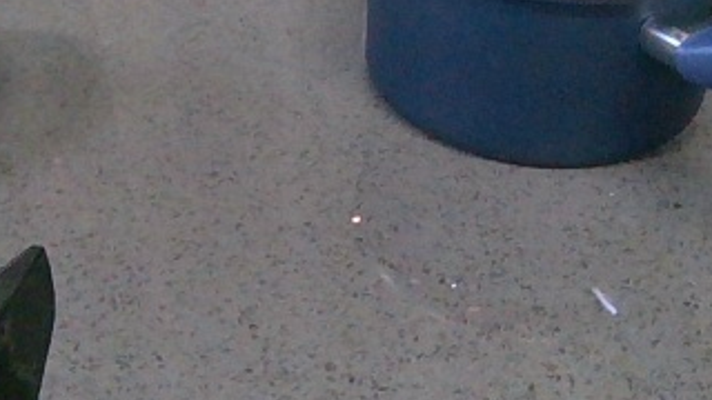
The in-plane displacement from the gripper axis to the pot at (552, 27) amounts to 3.0 inches to the right and 3.2 inches down.
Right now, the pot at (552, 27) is 9.7 inches from the gripper tips.
